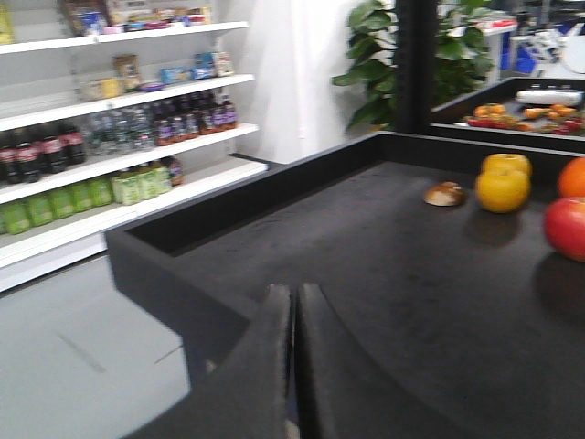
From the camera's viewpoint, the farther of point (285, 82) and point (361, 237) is point (285, 82).
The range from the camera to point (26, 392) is 5 feet.
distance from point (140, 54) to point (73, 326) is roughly 5 feet
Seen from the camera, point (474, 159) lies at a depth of 3 feet.
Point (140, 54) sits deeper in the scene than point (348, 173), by 5 feet.
